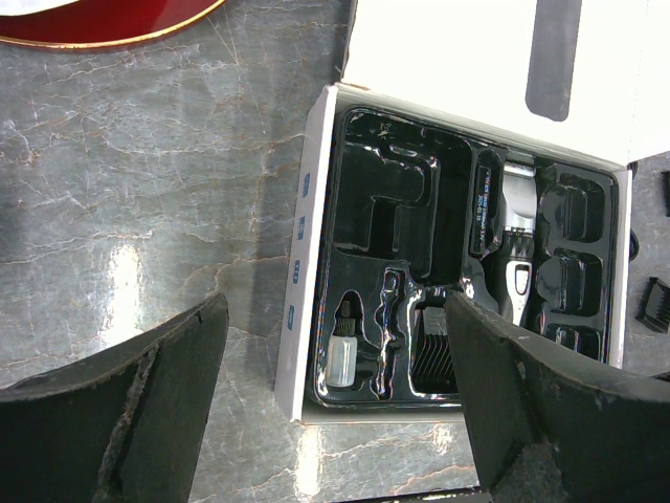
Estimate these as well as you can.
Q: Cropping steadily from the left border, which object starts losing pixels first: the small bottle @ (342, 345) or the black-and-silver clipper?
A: The small bottle
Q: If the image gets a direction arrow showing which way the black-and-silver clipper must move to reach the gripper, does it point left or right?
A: Left
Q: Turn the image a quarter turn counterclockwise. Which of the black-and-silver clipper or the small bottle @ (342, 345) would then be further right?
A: The small bottle
